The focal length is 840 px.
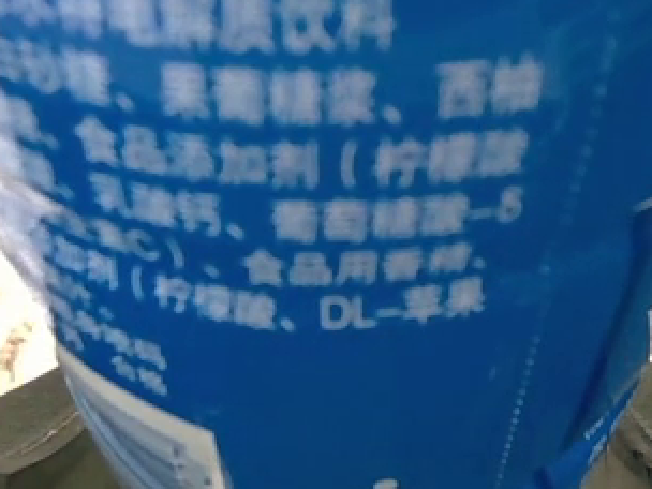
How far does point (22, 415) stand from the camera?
3.66 inches

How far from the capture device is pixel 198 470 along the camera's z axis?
0.07m

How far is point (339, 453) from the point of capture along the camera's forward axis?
0.06m

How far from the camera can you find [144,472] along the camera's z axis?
0.252 ft

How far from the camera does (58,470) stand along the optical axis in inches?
3.28

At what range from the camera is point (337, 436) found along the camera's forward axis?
2.48 inches

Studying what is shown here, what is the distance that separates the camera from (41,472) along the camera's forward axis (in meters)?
0.08
